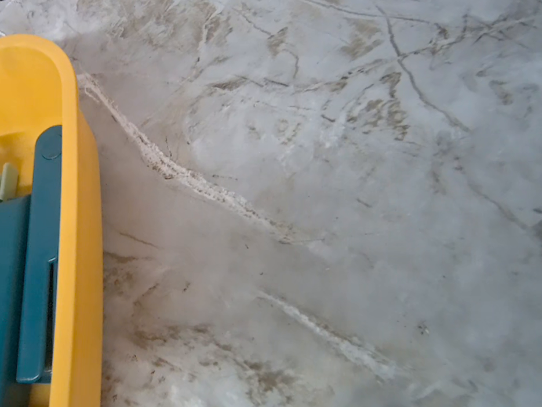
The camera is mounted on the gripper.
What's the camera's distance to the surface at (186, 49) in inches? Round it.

11

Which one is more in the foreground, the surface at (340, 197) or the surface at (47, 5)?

surface at (340, 197)

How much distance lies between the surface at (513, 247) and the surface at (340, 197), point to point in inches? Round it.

3

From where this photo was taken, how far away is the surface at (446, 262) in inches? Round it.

9

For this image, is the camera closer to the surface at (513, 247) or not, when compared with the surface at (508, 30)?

Yep.

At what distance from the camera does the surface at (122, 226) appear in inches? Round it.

9

